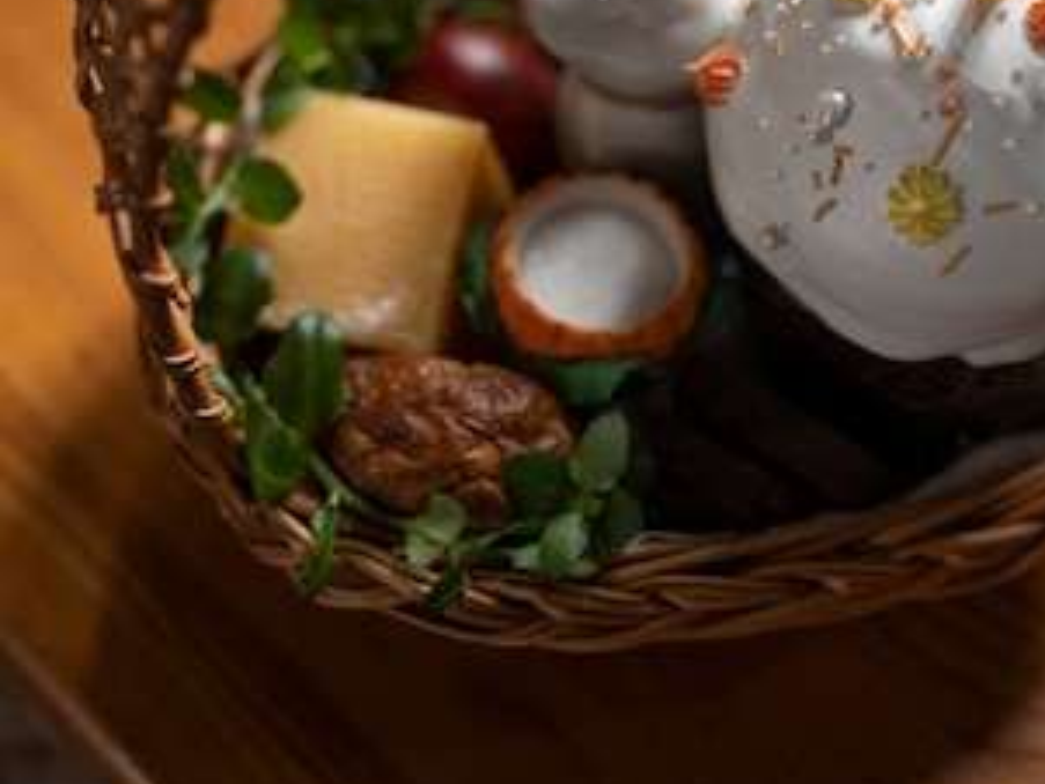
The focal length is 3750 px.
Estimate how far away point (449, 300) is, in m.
0.954
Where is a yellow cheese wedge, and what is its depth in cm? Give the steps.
Location: (376, 216)
Edges: (338, 324), (418, 109)
Size in pixels = √((418 - 338)² + (324 - 109)²) = 229 px
Physical size ≈ 5.9 cm
Distance = focal length · physical size / size in pixels = 3750 · 5.9 / 229 = 96.6 cm
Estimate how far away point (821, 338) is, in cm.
91.8
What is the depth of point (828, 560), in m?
0.896
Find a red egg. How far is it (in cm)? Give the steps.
Location: (487, 88)
Edges: (425, 36), (557, 157)
Size in pixels = √((557 - 425)² + (157 - 36)²) = 179 px
Physical size ≈ 4.8 cm
Distance = focal length · physical size / size in pixels = 3750 · 4.8 / 179 = 100.6 cm
